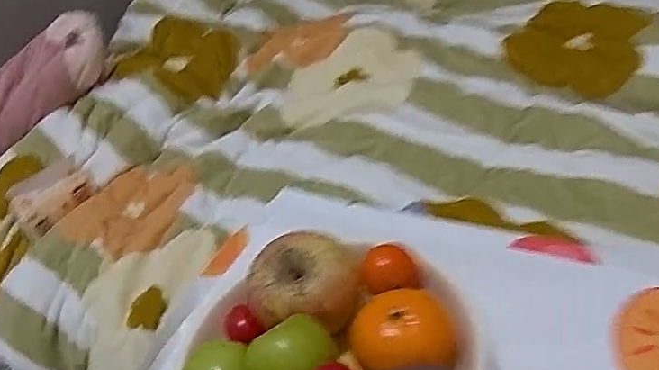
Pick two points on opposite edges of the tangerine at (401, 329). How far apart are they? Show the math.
Physical size ~ 6.0 cm
Opposite edges: (349, 335), (453, 325)
Size in the image = sqrt((453 - 349)**2 + (335 - 325)**2) = 104 px
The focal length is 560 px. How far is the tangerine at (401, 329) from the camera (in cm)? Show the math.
Depth = focal length * physical size / size in the image = 560 * 6.0 / 104 = 32.3 cm
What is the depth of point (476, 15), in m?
1.03
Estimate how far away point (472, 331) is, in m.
0.32
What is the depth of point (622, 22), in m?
0.83
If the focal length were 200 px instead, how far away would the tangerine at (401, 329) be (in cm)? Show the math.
Depth = focal length * physical size / size in the image = 200 * 6.0 / 104 = 11.5 cm
